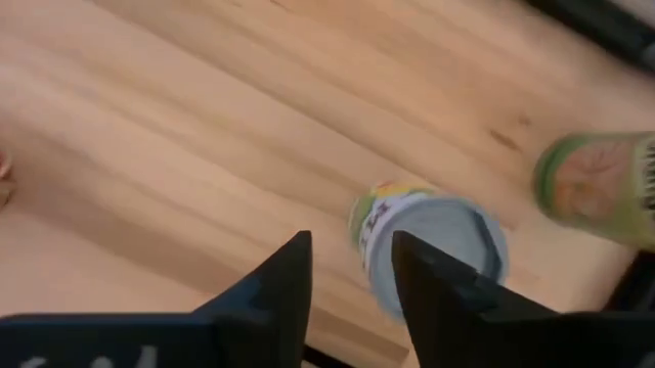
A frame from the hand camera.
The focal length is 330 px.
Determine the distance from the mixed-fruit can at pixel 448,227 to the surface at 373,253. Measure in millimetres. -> 36 millimetres.
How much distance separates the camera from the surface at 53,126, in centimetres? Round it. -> 21 centimetres.
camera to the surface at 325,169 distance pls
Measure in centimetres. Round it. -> 22 centimetres.
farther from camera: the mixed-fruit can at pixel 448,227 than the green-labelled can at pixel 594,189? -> No.
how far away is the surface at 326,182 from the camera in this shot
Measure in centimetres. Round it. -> 22 centimetres.
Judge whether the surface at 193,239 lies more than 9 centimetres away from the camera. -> Yes.
